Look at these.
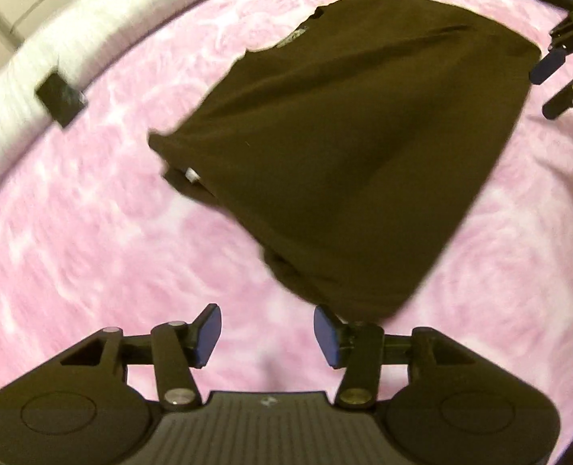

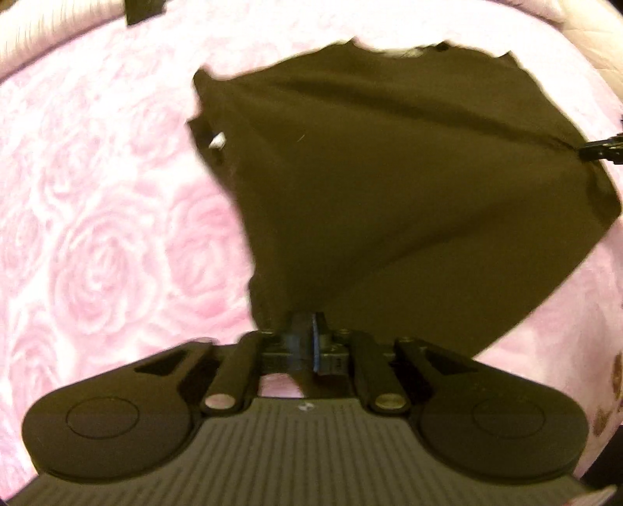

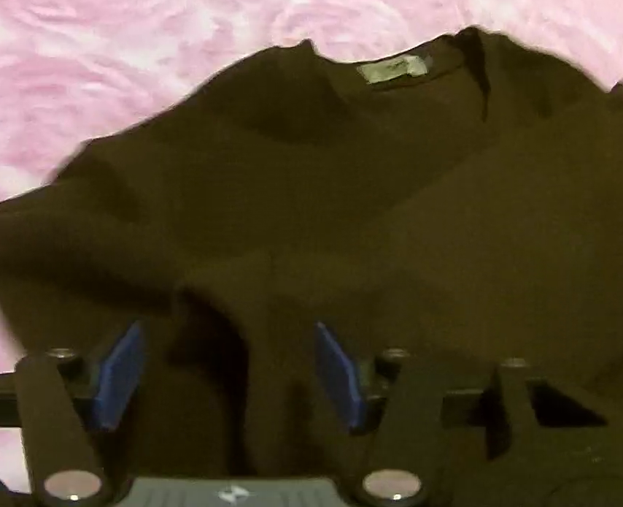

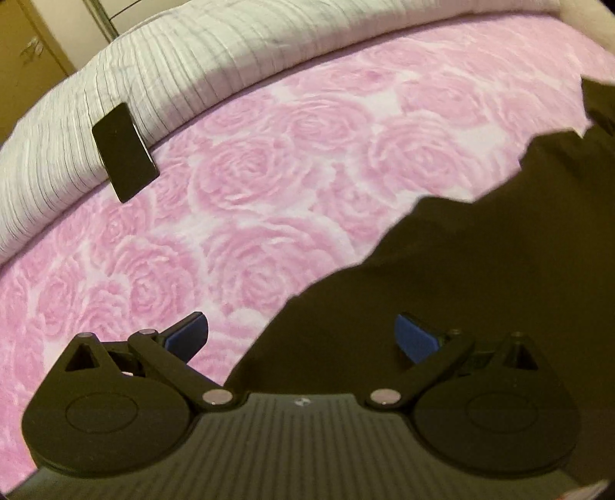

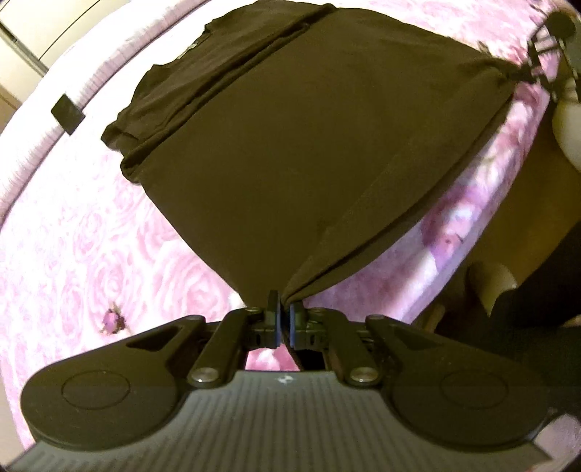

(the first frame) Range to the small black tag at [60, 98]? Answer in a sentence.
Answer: The small black tag at [60, 98] appears at a camera distance of 0.44 metres.
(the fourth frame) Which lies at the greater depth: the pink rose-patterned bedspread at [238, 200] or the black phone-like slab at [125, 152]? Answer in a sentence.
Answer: Out of the pink rose-patterned bedspread at [238, 200] and the black phone-like slab at [125, 152], the one further from the camera is the black phone-like slab.
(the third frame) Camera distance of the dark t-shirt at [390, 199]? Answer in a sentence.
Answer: The dark t-shirt at [390, 199] lies at roughly 0.27 metres from the camera.
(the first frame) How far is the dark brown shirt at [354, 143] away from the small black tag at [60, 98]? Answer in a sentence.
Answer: Between the dark brown shirt at [354, 143] and the small black tag at [60, 98], the distance is 0.59 metres.
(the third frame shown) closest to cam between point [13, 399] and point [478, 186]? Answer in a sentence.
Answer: Of the two, point [13, 399] and point [478, 186], the one nearest the camera is point [13, 399].
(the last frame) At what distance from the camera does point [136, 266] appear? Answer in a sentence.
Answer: By my estimate, point [136, 266] is 0.30 metres from the camera.
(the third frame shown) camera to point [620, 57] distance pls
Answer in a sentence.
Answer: Looking through the camera, point [620, 57] is about 0.53 metres away.
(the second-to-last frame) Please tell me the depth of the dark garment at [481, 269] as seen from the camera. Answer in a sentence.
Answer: The camera is separated from the dark garment at [481, 269] by 0.19 metres.
